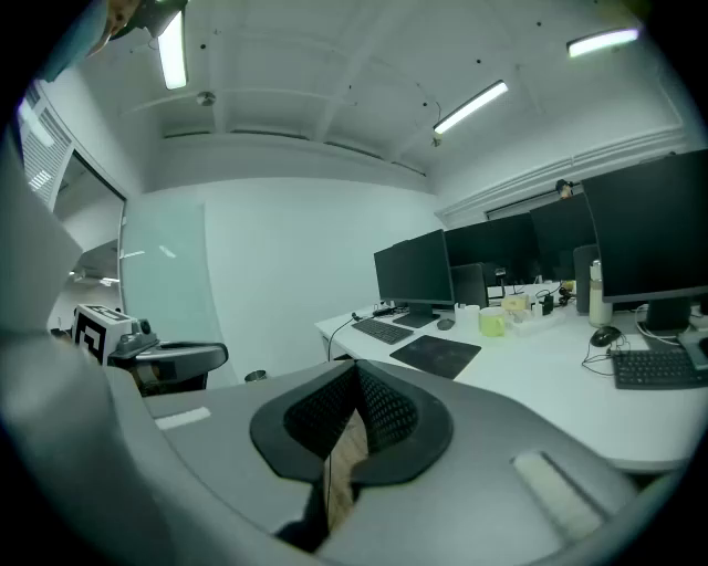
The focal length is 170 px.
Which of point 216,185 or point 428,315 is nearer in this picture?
point 428,315

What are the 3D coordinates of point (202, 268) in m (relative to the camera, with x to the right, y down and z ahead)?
(-1.633, -0.132, 1.406)

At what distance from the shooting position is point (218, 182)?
155.2 centimetres

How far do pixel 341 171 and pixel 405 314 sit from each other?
2484 mm

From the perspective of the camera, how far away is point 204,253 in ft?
4.672

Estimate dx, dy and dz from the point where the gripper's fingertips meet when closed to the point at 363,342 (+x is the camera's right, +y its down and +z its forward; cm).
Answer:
(4.0, 23.4, 63.9)

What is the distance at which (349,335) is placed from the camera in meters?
0.870

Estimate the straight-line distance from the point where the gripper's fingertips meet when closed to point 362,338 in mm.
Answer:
722

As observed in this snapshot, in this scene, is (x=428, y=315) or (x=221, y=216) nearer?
(x=428, y=315)

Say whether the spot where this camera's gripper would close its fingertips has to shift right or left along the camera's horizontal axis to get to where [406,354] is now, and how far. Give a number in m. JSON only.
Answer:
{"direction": "right", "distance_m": 0.184}

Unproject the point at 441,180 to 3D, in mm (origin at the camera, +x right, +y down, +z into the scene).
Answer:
(1960, -2284, 3232)

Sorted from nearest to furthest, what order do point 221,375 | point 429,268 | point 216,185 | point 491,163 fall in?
1. point 429,268
2. point 221,375
3. point 216,185
4. point 491,163

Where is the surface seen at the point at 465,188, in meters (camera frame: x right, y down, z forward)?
(2.222, -1.879, 2.790)

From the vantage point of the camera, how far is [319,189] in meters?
2.177

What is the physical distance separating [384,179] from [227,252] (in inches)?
111.70

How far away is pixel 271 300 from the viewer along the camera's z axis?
5.633ft

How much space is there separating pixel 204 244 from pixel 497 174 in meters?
4.497

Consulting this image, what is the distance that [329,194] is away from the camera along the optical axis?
2236mm

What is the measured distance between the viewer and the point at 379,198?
8.737ft

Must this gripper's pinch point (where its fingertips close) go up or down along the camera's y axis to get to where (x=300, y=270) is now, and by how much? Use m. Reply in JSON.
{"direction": "up", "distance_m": 0.173}

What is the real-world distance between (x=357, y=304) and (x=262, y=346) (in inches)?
49.44

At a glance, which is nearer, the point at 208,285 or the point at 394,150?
the point at 208,285

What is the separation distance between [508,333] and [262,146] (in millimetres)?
3218

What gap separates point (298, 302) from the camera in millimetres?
1848

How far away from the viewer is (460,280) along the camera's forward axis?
766mm

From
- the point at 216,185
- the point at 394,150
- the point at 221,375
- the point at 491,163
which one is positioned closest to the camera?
the point at 221,375

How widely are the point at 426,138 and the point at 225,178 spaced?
11.636 ft
